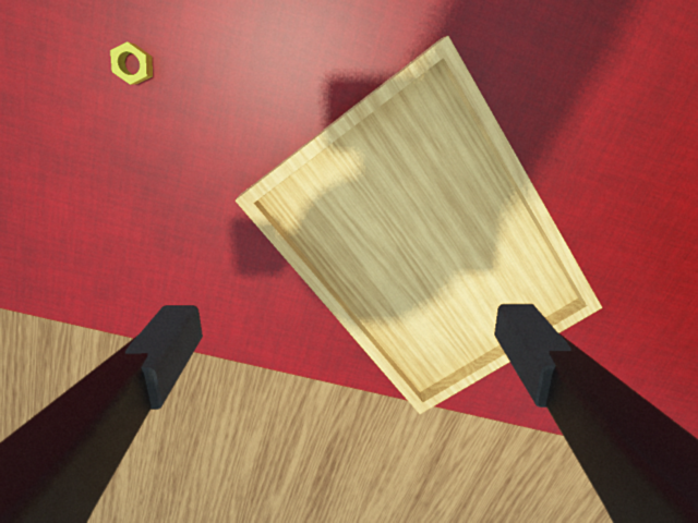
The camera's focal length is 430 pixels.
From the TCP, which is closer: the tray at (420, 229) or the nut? The tray
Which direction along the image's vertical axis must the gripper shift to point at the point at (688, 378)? Down
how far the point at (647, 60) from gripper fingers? 221 mm
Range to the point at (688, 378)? 306 mm
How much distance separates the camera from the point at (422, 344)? 282 mm
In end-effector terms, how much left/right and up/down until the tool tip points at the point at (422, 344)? 49 mm right, 93 mm down
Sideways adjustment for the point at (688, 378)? 241 mm right
